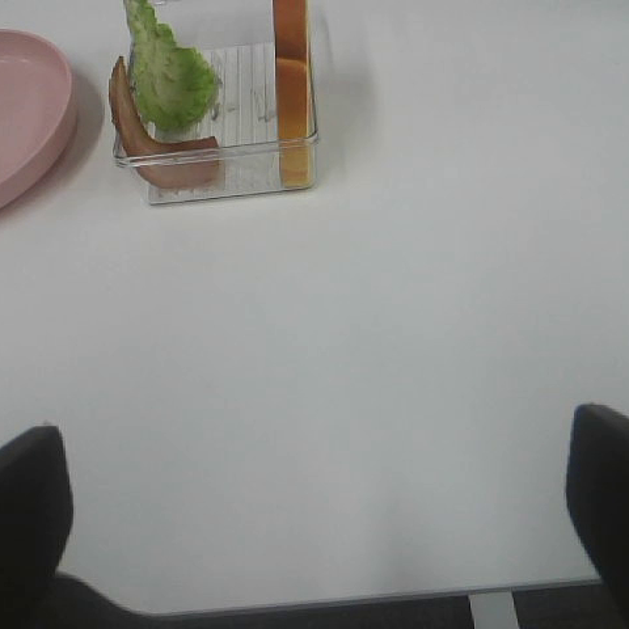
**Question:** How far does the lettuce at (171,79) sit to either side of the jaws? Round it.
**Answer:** 9 cm to the left.

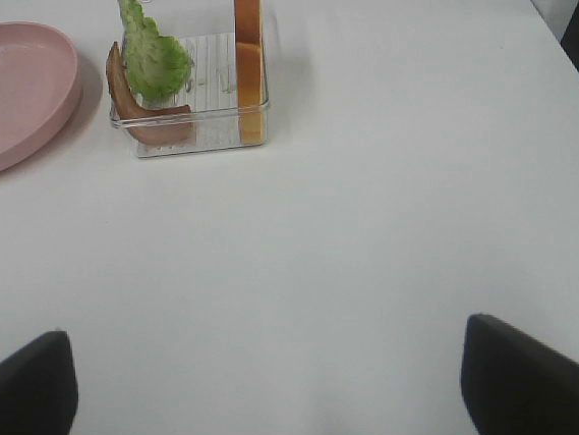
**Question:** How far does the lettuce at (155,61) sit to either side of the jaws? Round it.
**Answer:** 9 cm to the left.

